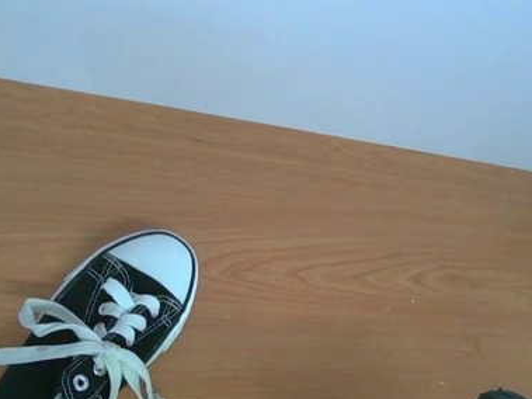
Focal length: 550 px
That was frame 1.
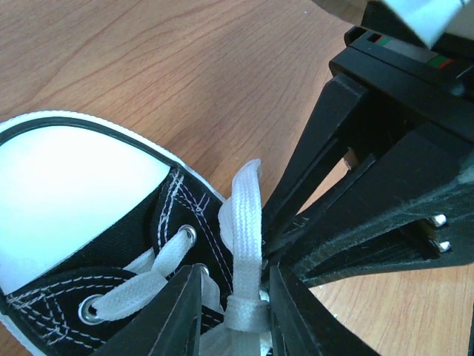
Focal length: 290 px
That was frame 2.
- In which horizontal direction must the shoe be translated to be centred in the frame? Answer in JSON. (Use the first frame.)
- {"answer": "right"}
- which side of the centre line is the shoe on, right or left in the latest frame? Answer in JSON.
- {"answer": "left"}
